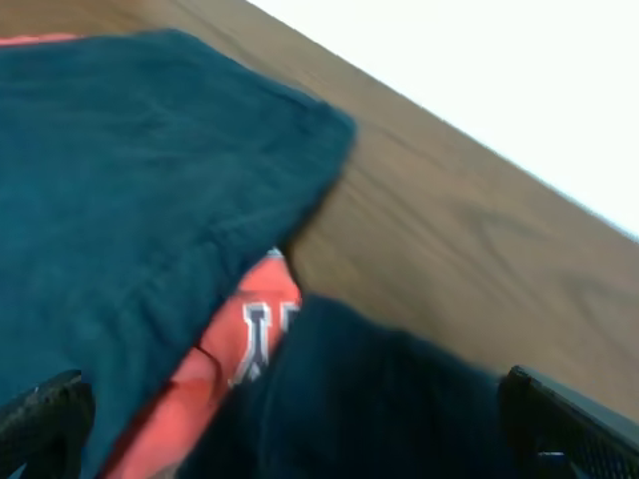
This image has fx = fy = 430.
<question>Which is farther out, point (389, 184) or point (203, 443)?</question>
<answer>point (389, 184)</answer>
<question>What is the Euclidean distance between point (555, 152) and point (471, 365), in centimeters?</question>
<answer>22.0</answer>
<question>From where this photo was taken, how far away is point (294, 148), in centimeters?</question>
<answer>29.7</answer>
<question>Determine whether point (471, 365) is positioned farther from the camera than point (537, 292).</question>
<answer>No.</answer>
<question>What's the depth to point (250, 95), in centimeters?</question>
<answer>34.1</answer>
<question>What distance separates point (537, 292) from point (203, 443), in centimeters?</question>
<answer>24.7</answer>
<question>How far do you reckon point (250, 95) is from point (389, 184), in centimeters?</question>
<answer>13.1</answer>
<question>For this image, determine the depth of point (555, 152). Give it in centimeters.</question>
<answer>37.7</answer>
